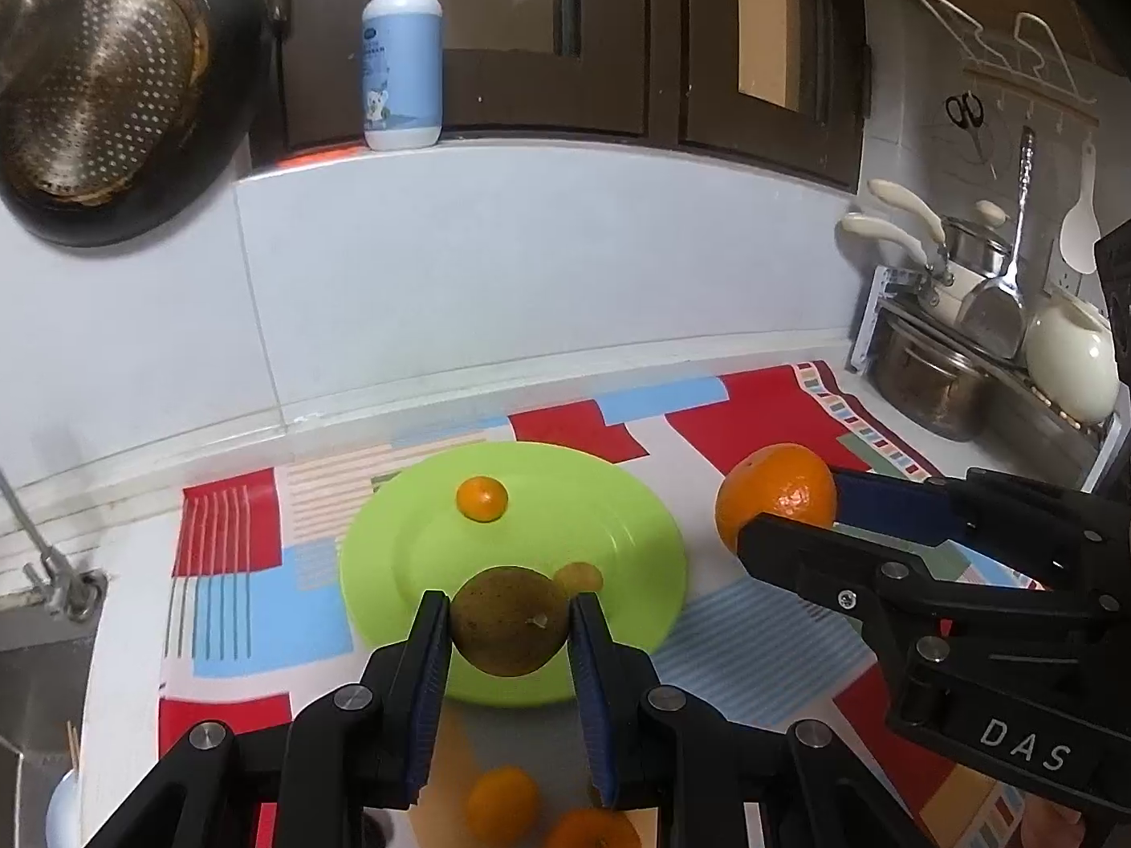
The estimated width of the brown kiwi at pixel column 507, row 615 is 3 cm.
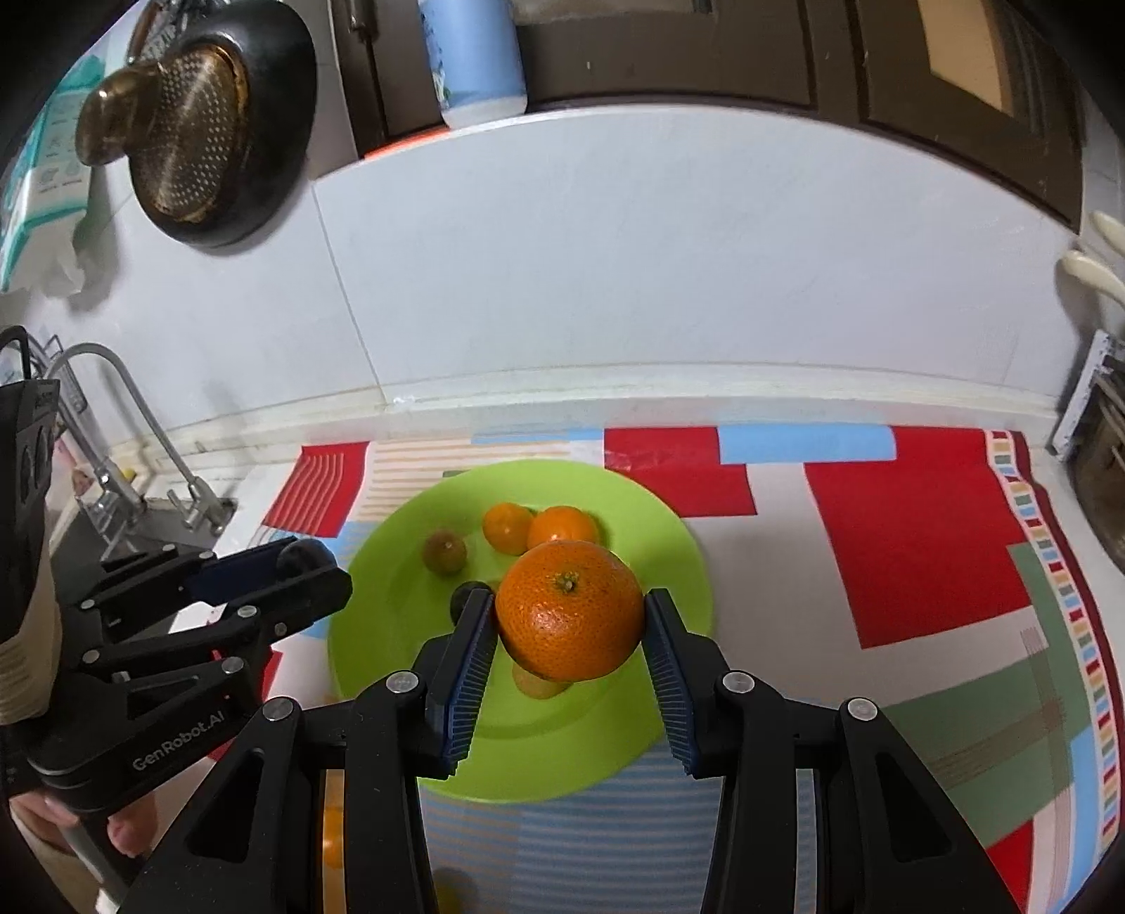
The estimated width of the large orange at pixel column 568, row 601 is 4 cm.
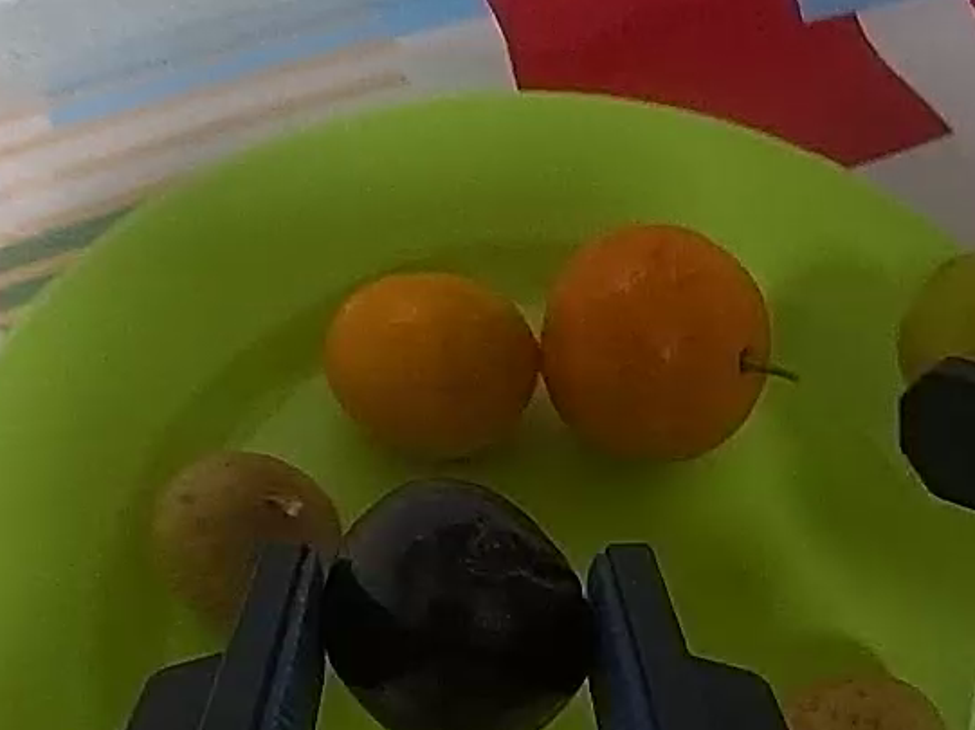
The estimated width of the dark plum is 3 cm.
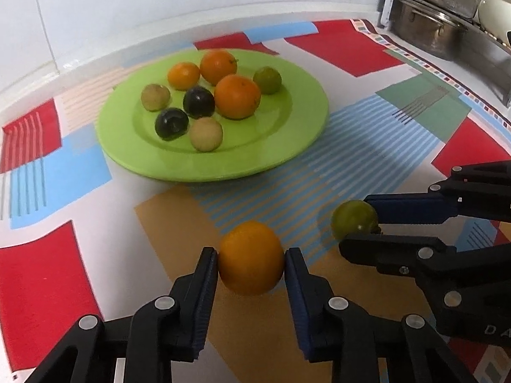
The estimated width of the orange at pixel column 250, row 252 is 3 cm.
